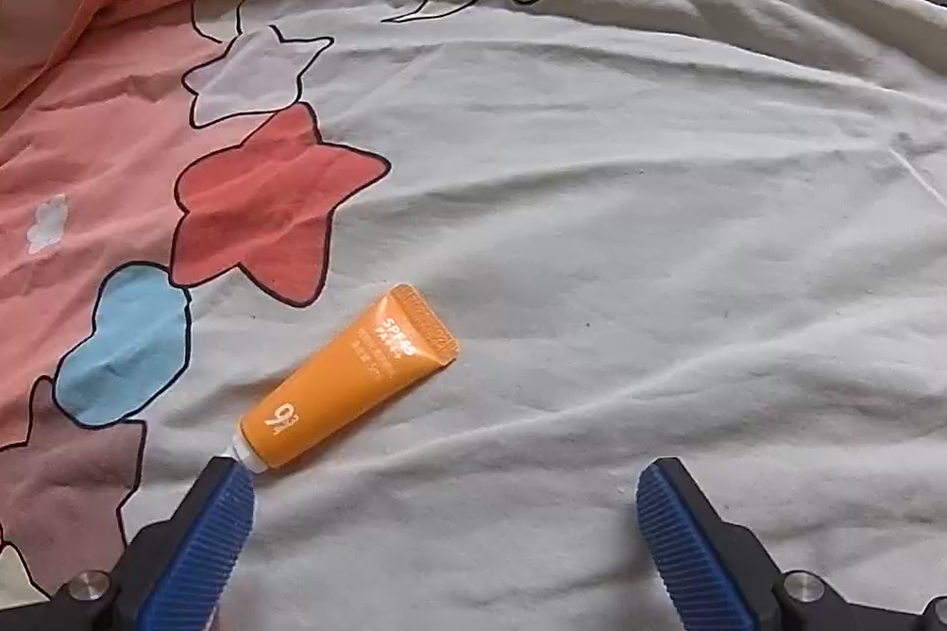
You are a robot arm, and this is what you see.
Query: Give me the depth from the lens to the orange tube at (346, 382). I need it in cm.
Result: 13.9
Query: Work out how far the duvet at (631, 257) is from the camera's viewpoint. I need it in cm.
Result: 14.2
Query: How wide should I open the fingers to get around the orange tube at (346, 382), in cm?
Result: 2.1
